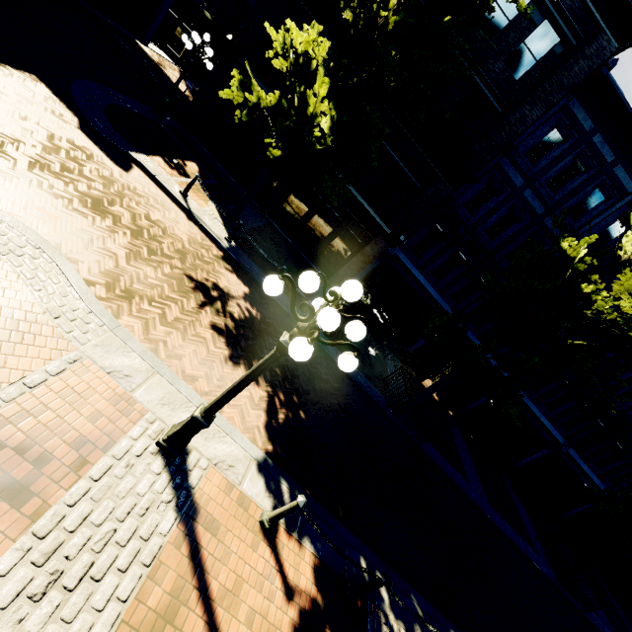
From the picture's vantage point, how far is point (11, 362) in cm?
389

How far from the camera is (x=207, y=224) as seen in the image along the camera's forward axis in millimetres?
10328

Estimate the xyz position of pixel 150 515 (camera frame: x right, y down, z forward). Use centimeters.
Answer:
(-206, 249, 394)

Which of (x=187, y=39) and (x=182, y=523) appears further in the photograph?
(x=187, y=39)

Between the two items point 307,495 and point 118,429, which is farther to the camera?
point 307,495

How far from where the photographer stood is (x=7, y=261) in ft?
15.5

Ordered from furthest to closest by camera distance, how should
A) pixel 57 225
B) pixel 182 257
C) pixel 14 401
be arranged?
1. pixel 182 257
2. pixel 57 225
3. pixel 14 401

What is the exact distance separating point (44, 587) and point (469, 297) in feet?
56.2

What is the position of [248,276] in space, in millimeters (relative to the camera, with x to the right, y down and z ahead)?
(-2226, -1284, 10398)

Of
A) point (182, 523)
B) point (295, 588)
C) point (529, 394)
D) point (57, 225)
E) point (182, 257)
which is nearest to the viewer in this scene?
point (182, 523)

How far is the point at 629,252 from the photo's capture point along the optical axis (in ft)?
30.2

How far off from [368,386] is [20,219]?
1038cm

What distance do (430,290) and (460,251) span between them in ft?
7.95

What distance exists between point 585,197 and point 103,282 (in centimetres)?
1821

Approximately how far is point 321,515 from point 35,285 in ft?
20.3

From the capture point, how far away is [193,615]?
12.0 ft

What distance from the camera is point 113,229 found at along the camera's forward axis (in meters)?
6.99

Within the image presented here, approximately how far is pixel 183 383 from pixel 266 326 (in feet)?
12.8

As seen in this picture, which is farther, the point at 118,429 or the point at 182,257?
the point at 182,257

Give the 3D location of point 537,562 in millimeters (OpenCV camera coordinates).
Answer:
(9290, 10325, 13242)

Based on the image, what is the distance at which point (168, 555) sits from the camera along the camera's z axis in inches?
151

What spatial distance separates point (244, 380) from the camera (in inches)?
159

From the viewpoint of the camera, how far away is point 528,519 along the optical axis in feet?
53.4
